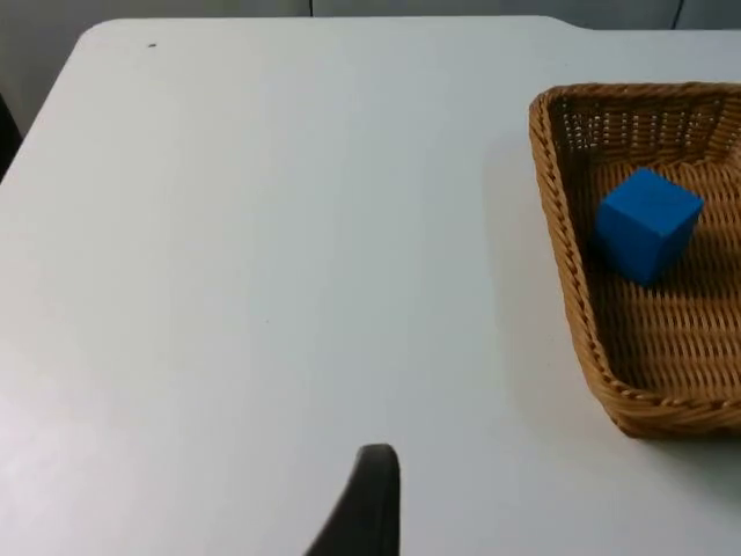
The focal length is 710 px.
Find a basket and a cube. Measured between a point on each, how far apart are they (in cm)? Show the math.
Basket: at (563, 243), depth ≈ 46.5 cm
Cube: at (648, 222), depth ≈ 46.9 cm
Difference in the image plane ≈ 5.8 cm
Depth difference = 46.9 - 46.5 = 0.4 cm
Straight-line distance = √(difference in the image plane² + depth difference²) = √(5.8² + 0.4²) = 5.8 cm
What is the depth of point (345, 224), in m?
0.566
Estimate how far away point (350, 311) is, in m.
0.508
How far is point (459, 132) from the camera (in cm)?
63.9
